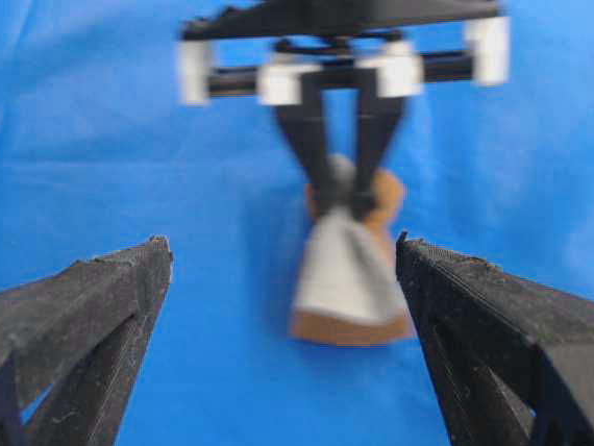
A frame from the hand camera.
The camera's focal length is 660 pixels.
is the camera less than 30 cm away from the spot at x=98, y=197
No.
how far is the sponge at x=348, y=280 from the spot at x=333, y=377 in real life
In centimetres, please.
5.2 cm.
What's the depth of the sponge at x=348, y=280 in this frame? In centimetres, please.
31.2 cm.
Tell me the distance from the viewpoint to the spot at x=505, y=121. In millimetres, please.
409 mm.
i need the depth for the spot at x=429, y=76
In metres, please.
0.281 m.
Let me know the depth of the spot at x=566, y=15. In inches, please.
18.1 in.
